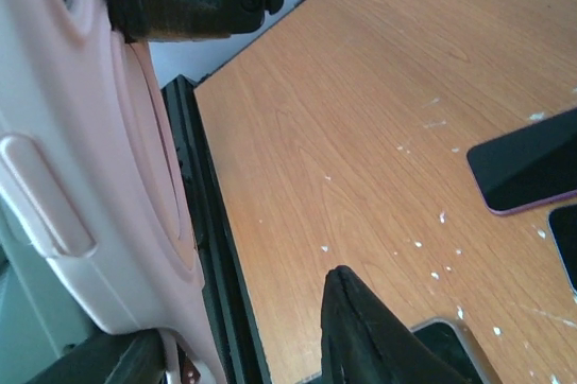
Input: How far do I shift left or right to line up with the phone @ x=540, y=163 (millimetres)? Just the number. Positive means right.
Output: 227
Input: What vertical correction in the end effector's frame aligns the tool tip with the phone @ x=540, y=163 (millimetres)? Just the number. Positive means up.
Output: -99
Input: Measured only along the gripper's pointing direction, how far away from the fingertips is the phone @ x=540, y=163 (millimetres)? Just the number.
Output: 217
